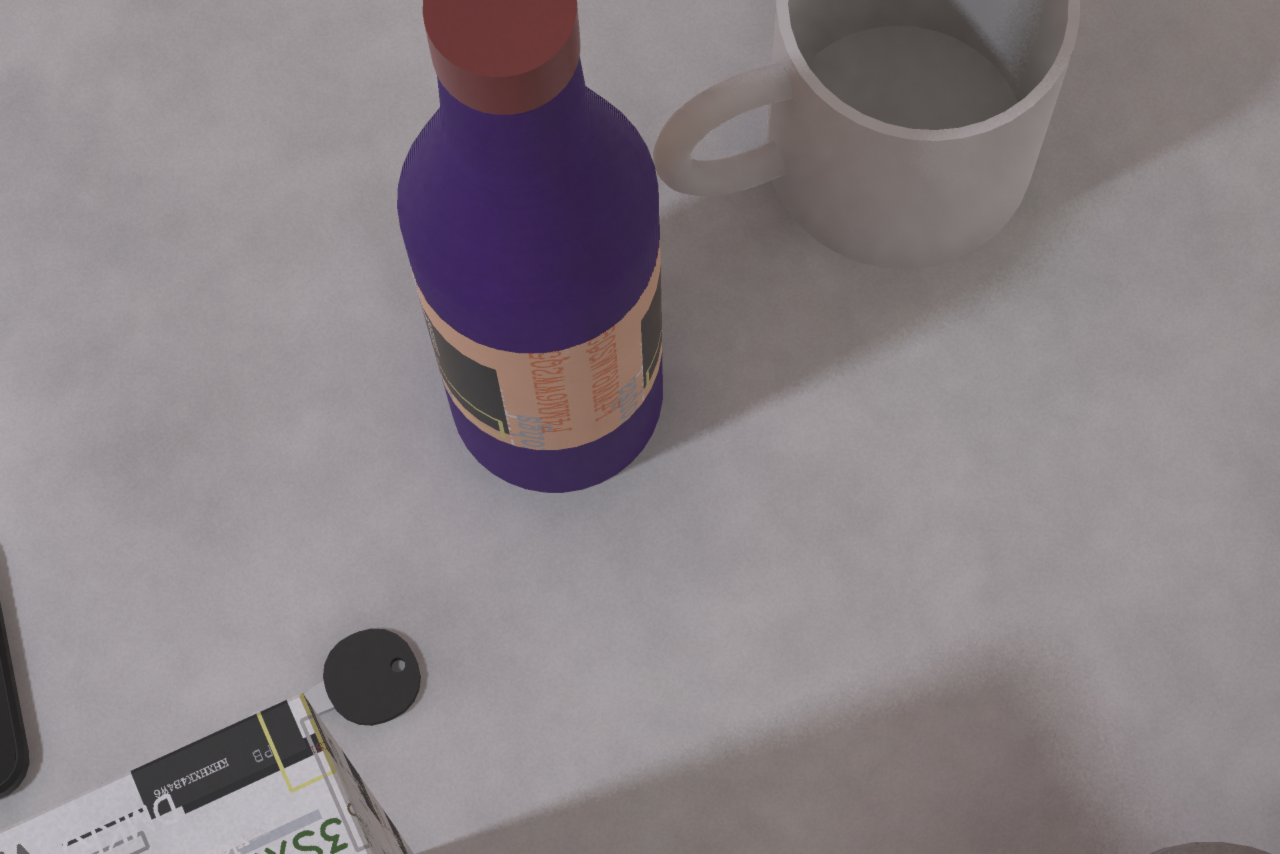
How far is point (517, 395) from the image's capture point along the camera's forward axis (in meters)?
0.62

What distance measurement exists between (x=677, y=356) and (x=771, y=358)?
0.03 m

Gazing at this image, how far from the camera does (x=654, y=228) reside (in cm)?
57.3

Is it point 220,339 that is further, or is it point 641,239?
point 220,339

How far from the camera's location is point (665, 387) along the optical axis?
2.317 ft

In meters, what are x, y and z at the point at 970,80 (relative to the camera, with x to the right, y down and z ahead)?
(0.096, -0.100, 0.729)

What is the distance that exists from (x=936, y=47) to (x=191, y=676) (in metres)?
0.28

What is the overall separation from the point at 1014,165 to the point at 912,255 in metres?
0.05

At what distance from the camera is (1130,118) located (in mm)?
729

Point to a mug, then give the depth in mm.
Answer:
[899, 81], 730 mm

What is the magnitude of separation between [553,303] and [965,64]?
0.715 ft

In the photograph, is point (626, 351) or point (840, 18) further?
point (840, 18)

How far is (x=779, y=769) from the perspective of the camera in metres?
0.67

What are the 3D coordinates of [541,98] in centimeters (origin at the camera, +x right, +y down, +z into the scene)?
(-1.9, -6.5, 49.6)

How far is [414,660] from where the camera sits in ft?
2.23

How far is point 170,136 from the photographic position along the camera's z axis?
2.403 feet

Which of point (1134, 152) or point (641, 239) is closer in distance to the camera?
point (641, 239)

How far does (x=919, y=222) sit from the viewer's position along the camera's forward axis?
0.68m
